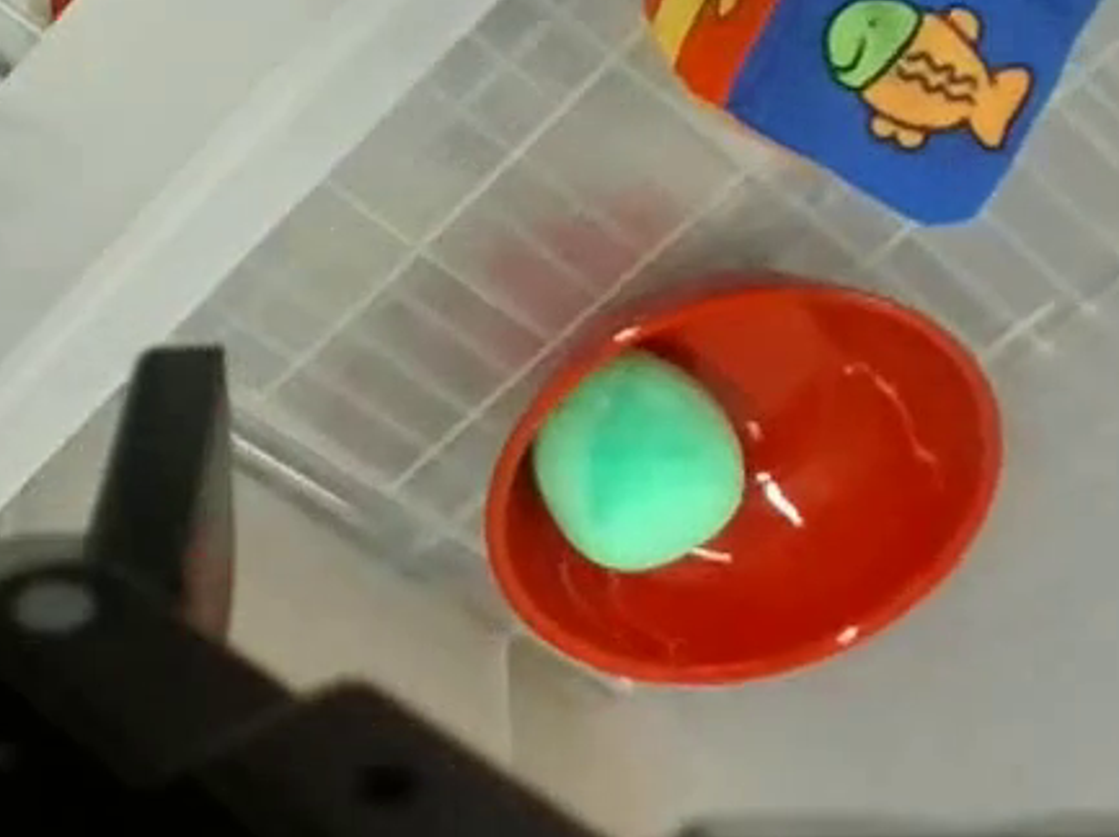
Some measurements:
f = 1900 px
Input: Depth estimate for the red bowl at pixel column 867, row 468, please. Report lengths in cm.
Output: 63.9
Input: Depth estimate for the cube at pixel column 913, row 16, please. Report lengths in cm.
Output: 46.4
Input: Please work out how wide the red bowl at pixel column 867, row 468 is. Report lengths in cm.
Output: 17.0
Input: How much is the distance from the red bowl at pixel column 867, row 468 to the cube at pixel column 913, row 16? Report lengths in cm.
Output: 22.3
